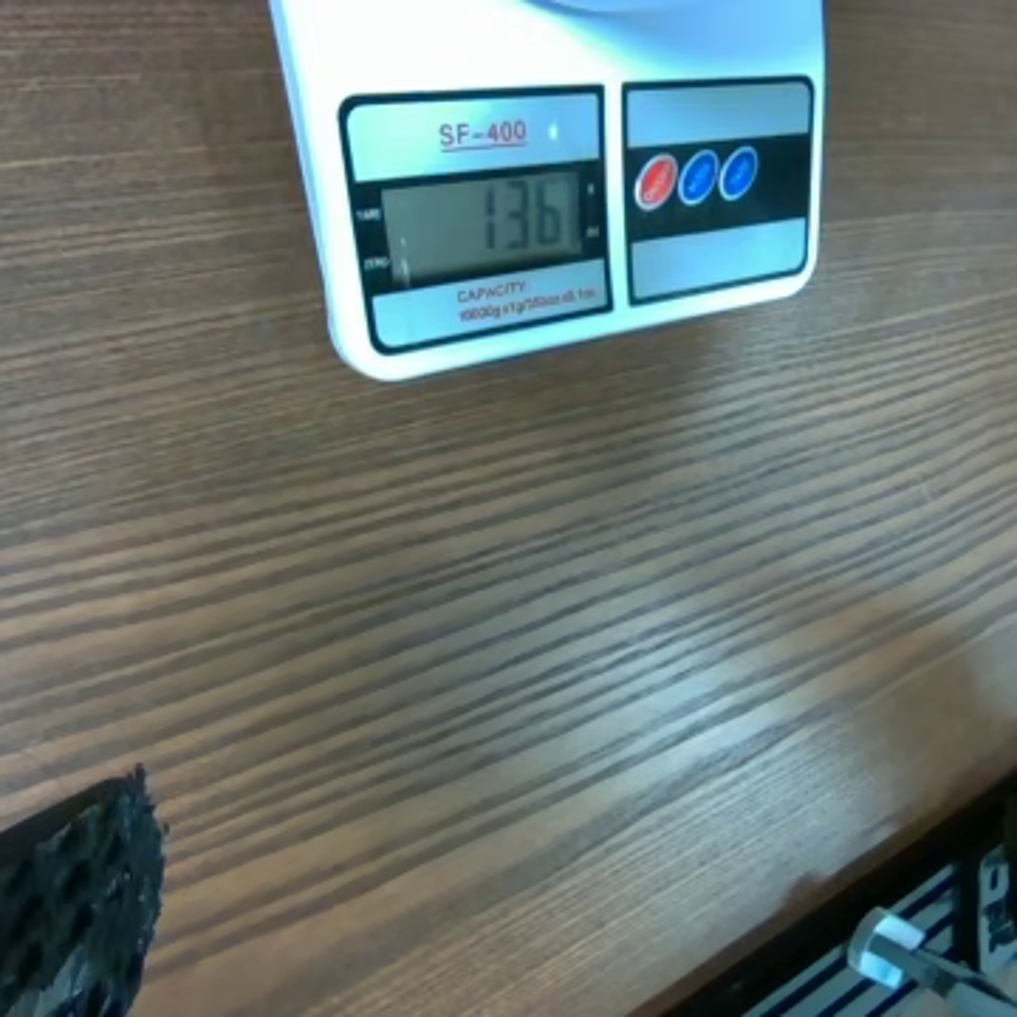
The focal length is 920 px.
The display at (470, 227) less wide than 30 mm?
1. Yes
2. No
1
